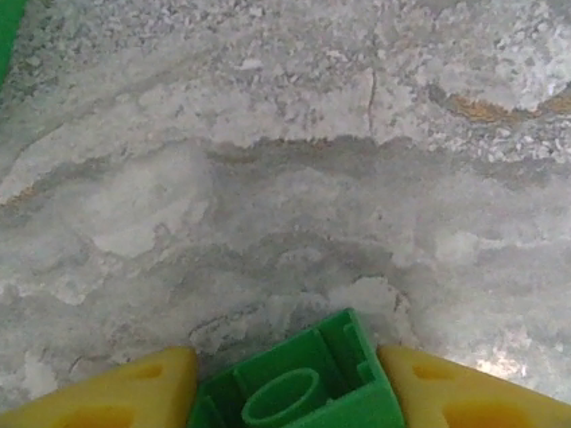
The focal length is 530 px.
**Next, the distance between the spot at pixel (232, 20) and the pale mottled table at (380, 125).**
3.2 cm

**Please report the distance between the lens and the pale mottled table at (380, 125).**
9.5 cm

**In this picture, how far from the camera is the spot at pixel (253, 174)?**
9.4 cm

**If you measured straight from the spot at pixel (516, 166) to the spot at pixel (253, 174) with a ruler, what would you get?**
4.9 cm

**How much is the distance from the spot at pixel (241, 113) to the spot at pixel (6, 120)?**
4.1 cm

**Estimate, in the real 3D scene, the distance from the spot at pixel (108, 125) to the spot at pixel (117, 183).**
1.0 cm

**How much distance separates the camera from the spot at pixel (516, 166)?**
9.8 cm

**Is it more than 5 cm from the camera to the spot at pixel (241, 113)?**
yes

